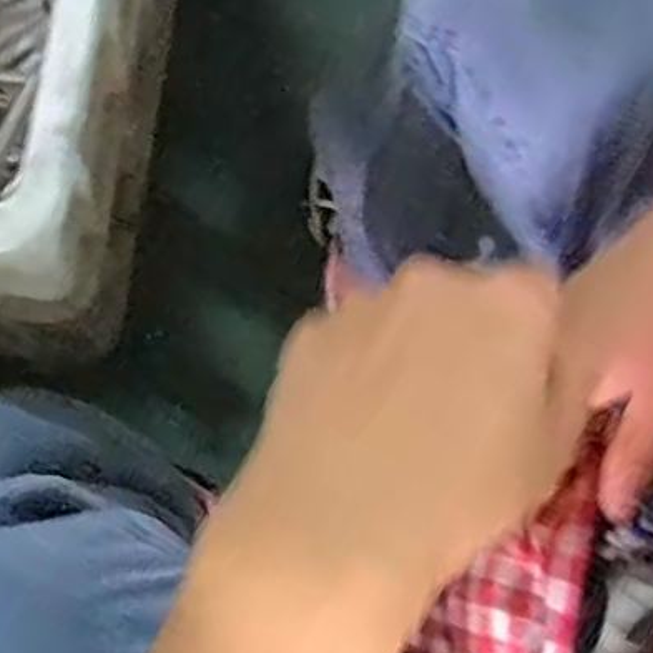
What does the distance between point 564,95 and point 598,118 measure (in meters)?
0.019

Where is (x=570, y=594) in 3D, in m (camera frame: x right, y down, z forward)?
(0.091, 0.102, 0.383)

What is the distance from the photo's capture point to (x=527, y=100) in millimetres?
443

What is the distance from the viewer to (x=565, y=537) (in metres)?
0.393

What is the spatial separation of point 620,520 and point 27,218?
0.274 metres

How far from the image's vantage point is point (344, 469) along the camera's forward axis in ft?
0.694

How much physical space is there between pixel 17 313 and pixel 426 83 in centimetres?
30.2

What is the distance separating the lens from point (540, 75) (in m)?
0.437

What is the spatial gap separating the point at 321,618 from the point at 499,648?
0.764 ft

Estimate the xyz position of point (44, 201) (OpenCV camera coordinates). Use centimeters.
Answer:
(-12.7, -5.6, 40.5)

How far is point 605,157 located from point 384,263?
207 mm

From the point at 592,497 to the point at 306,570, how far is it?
0.227 metres

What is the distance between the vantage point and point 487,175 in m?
0.478

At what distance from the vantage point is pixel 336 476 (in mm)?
210

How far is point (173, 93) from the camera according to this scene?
820 mm

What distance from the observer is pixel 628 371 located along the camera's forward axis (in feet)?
1.196

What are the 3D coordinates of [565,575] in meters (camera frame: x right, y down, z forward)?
(0.090, 0.096, 0.386)

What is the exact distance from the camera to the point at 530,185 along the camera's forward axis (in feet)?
1.515
